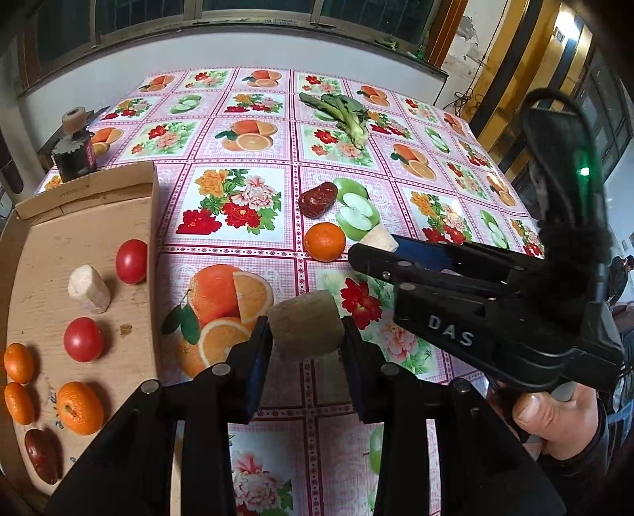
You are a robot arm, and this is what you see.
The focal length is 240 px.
* **fruit-print tablecloth (x, y):** 234,206
